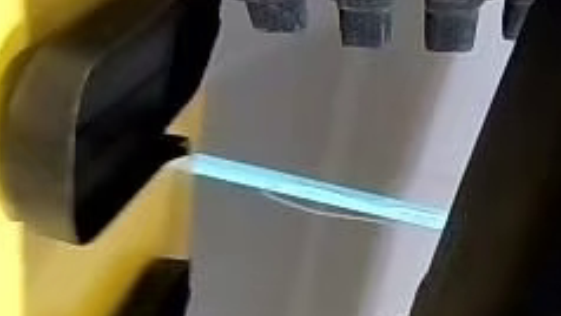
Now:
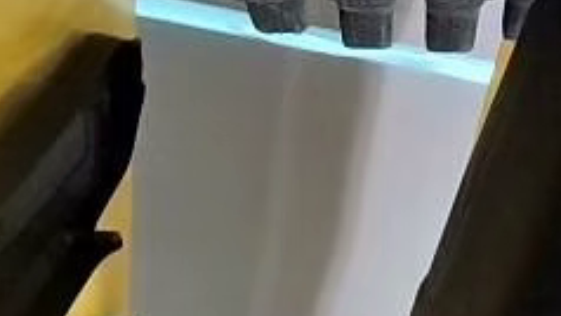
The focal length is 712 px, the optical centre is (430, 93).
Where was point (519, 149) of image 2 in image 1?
on the gripper
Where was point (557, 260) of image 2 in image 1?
on the gripper
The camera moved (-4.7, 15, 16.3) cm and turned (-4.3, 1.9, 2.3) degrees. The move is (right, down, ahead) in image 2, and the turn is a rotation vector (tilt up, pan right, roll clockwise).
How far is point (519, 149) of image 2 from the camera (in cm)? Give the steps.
In image 1: it moves with the camera, so can't triangulate
Depth ~ 7.3 cm
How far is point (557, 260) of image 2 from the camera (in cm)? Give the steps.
In image 1: it moves with the camera, so can't triangulate
Depth ~ 7.2 cm
